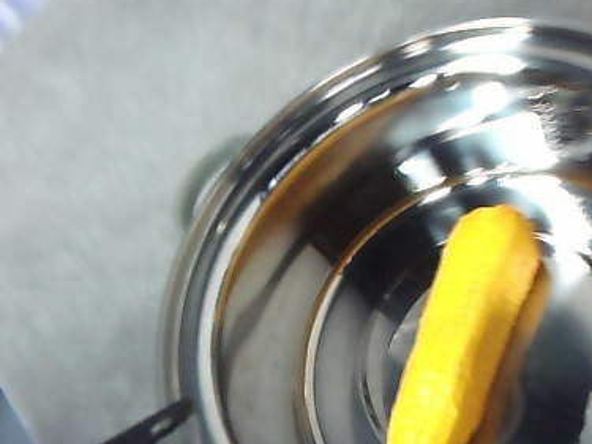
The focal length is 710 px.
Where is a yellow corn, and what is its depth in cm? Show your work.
Position in the image: (466, 346)
Opposite edges: (417, 331), (500, 363)
Size in the image = sqrt((500 - 417)^2 + (363 - 331)^2) = 89 px
Real size: about 3.9 cm
Depth = focal length * real size / size in the image = 710 * 3.9 / 89 = 31.1 cm
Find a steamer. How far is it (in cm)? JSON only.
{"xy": [239, 218], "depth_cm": 32.6}
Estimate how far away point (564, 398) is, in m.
0.327
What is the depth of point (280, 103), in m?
0.549
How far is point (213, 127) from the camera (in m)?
0.568
